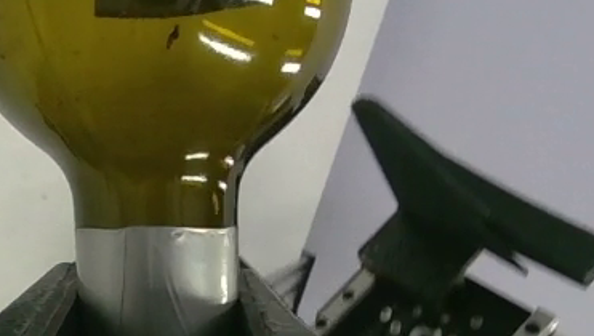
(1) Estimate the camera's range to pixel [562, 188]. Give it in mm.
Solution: Maybe 814mm.
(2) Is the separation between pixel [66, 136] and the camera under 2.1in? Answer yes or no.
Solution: No
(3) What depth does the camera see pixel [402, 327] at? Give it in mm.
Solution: Its depth is about 334mm.
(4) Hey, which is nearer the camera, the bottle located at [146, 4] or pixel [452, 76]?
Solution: The bottle located at [146, 4] is closest.
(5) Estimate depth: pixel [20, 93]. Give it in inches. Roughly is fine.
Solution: Somewhere near 4in.
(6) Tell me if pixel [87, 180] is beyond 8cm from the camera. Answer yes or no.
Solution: Yes
